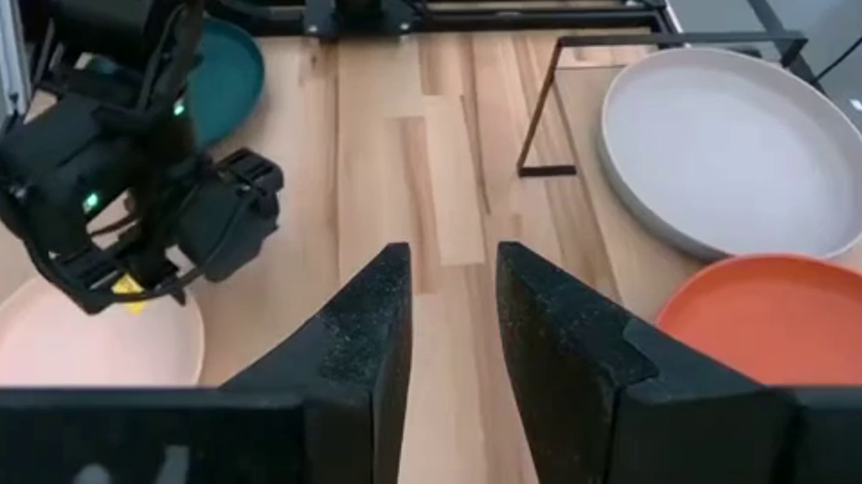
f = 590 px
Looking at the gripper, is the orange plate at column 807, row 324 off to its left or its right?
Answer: right
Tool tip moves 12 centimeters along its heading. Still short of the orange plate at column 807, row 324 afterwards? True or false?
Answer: True.
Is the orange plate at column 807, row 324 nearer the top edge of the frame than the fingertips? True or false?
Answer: False.
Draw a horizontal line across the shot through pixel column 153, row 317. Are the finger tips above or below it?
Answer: Above.
